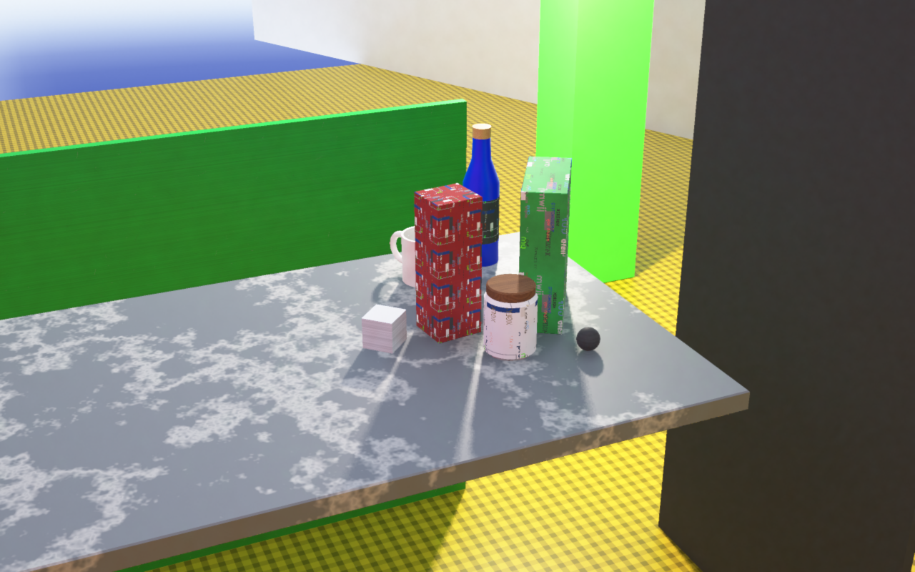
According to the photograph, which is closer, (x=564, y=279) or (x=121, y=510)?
(x=121, y=510)

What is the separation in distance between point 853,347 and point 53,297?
4.520 feet

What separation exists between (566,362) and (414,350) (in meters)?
0.214

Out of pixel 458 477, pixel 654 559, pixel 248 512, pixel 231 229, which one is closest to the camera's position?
pixel 248 512

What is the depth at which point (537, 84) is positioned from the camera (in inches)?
217.03

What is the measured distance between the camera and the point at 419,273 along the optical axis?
160.7 cm

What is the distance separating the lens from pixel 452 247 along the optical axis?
61.17 inches

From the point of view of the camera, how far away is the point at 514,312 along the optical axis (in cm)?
151.9

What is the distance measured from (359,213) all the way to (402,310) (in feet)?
2.096

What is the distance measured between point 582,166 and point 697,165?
1.325 m

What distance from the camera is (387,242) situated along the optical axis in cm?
224.8

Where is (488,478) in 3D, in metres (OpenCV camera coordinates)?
(0.073, 0.450, 2.616)

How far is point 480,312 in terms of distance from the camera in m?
1.621

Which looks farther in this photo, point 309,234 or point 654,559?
point 654,559

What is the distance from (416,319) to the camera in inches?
64.98

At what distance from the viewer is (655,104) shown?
5090mm

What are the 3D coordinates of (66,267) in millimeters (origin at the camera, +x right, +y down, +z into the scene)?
(-699, -34, 2001)
